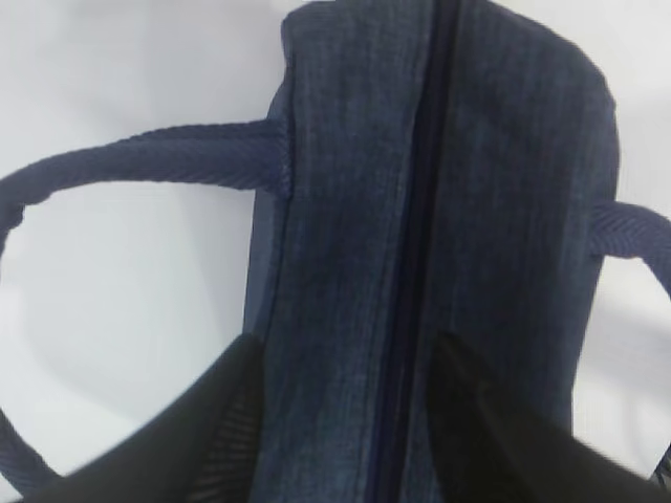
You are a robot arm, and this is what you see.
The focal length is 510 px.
The scene depth at point (410, 243) is 15.5 cm.
From where the picture was taken, point (488, 39) is about 16.0 cm away.
From the camera's viewpoint, the closer of point (665, 235) and point (31, 259) is point (665, 235).
